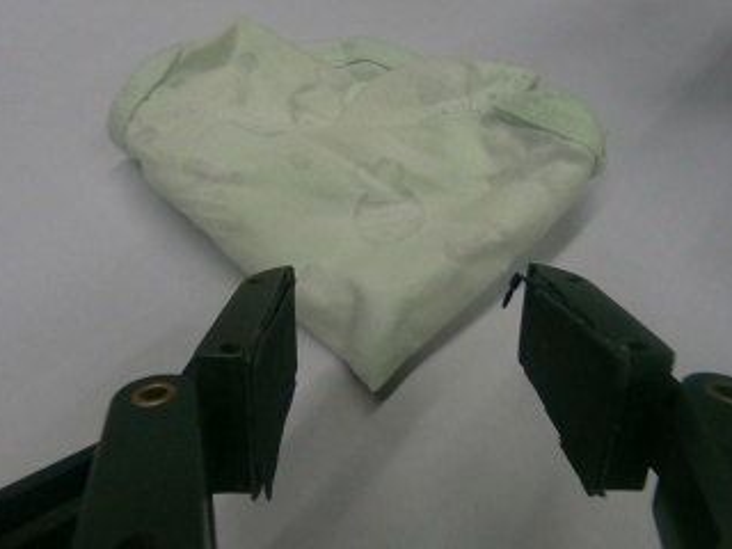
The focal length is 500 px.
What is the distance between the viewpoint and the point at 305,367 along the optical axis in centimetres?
13.4

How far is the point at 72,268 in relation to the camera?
0.15 m

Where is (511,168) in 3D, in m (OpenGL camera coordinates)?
(0.043, 0.031, -0.147)

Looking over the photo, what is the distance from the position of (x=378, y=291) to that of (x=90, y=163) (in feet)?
0.39

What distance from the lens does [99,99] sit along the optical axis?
0.627 feet

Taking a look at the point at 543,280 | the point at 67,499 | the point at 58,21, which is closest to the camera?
the point at 67,499

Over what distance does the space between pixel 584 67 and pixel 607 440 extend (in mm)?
196

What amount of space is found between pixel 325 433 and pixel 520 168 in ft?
0.30

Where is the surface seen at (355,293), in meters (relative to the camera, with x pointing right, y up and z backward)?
(-0.003, -0.005, -0.129)

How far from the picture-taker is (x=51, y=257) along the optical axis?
0.15 meters

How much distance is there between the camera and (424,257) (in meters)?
0.13

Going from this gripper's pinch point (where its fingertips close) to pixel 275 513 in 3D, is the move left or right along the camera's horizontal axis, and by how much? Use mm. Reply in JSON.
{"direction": "left", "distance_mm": 29}

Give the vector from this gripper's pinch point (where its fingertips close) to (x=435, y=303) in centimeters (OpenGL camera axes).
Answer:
(1.0, 0.0, -1.5)

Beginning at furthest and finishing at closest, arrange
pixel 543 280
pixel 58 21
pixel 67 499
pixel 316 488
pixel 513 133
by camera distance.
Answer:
pixel 58 21 > pixel 513 133 > pixel 316 488 > pixel 543 280 > pixel 67 499

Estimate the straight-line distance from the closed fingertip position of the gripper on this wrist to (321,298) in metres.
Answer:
0.03

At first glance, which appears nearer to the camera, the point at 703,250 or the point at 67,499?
the point at 67,499

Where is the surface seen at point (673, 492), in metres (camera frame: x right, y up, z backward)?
(0.040, -0.028, -0.064)

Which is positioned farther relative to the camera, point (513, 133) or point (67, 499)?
point (513, 133)

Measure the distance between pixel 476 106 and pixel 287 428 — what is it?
4.44 inches

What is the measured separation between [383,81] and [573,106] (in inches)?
2.52

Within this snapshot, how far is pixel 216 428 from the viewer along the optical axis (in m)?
0.07

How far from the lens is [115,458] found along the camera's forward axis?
55 mm

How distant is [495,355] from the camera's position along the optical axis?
5.47 inches

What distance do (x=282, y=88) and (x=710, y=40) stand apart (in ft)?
0.68

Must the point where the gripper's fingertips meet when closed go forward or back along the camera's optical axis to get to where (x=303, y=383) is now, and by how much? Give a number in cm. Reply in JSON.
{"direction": "forward", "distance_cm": 1.8}

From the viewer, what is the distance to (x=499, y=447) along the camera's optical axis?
12.5 centimetres

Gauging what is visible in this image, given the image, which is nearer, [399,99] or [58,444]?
[58,444]
